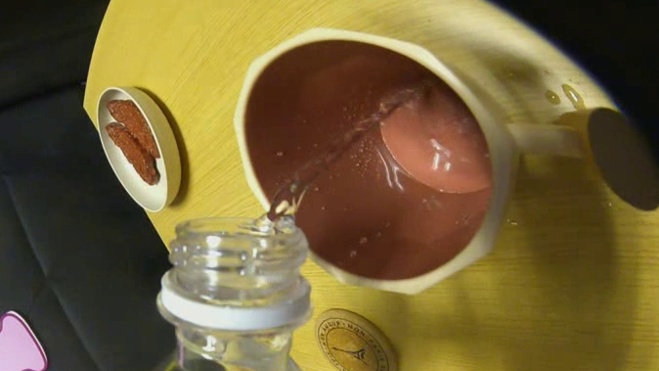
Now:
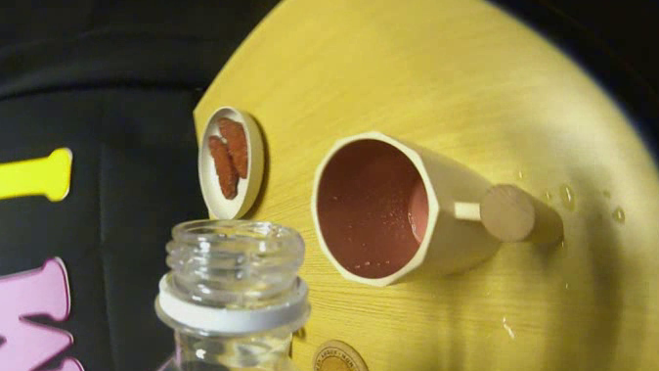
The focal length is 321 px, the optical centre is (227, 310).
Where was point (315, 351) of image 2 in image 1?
[314, 325]
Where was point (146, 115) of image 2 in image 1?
[34, 132]
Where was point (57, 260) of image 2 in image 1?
[11, 314]
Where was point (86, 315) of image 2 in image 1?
[65, 356]
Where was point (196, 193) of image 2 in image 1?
[118, 188]
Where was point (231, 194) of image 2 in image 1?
[153, 178]
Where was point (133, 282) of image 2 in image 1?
[100, 303]
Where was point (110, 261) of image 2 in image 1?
[63, 292]
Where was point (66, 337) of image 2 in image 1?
out of view
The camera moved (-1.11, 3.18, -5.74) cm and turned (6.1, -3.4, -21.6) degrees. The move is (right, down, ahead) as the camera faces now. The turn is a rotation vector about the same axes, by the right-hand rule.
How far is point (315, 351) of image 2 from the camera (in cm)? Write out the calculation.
In image 1: (314, 325)
Lens distortion: too large to triangulate
Depth: about 38.0 cm
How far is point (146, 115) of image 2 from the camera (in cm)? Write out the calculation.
In image 1: (34, 132)
Lens distortion: too large to triangulate
Depth: about 70.9 cm
